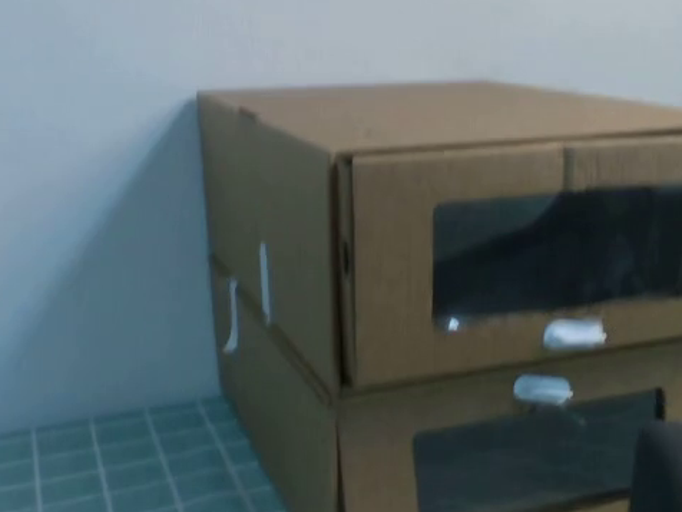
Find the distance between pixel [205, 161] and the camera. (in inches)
Around 27.0 in.
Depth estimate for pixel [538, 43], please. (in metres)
It's roughly 0.777 m from the lens.
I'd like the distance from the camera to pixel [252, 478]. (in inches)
About 23.9 in.
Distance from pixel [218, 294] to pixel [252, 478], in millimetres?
161 mm
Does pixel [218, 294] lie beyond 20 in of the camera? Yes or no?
Yes.
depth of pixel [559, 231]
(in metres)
It's 0.471 m away.
